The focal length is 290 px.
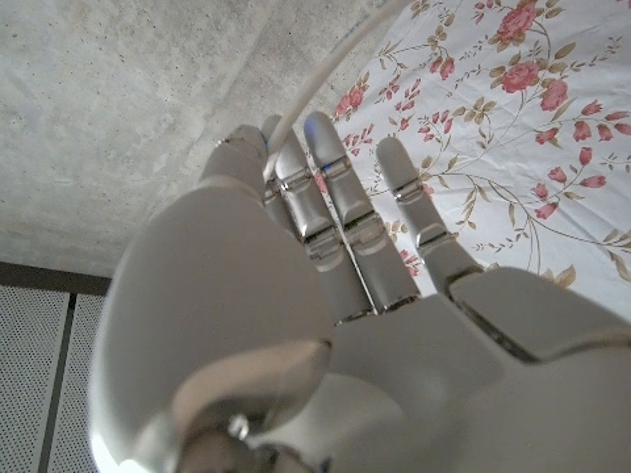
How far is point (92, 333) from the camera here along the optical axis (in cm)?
98.9

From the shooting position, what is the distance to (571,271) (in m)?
0.350

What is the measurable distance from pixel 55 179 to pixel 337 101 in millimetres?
830

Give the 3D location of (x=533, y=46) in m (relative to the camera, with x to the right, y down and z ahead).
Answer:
(0.345, -0.276, 0.467)

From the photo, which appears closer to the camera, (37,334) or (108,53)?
(108,53)

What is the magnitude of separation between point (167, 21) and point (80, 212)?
597 mm

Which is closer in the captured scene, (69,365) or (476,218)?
(476,218)

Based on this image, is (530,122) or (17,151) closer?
(530,122)

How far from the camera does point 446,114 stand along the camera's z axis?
54.4cm

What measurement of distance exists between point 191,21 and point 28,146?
0.504 metres

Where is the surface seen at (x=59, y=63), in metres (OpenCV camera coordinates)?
(-0.562, -0.349, 0.660)

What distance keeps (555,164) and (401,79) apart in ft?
1.215

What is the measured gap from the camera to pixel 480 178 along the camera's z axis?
46.4 centimetres

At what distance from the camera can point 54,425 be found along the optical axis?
0.807 metres

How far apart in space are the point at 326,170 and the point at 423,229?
50mm

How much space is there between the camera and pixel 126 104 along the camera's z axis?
0.754m

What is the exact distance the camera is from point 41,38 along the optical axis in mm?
623

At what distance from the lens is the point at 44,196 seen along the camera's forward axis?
847 millimetres

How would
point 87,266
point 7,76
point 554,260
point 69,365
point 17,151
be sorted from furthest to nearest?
point 87,266, point 69,365, point 17,151, point 7,76, point 554,260

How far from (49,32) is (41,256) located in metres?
0.685

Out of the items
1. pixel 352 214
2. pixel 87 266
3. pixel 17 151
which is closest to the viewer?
pixel 352 214

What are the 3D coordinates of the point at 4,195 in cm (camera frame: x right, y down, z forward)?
(-84.6, -10.3, 81.1)

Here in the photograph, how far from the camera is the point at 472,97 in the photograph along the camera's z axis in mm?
515
